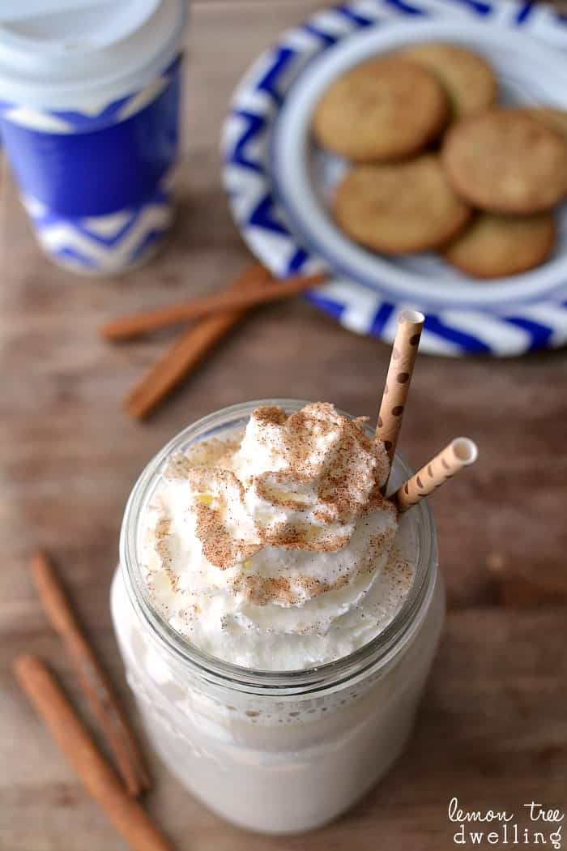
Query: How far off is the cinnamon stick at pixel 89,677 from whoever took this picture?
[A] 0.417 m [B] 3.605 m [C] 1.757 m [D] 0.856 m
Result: [A]
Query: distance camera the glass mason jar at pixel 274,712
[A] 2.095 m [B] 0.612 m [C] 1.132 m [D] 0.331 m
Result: [D]
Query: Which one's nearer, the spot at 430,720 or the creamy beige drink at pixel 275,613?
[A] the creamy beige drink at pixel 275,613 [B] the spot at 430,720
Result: [A]
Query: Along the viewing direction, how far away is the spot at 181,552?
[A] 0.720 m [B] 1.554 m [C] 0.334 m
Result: [C]
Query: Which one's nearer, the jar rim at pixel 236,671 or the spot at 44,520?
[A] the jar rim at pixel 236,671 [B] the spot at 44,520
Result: [A]
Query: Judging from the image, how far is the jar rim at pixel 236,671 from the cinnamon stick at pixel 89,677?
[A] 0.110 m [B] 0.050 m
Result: [A]
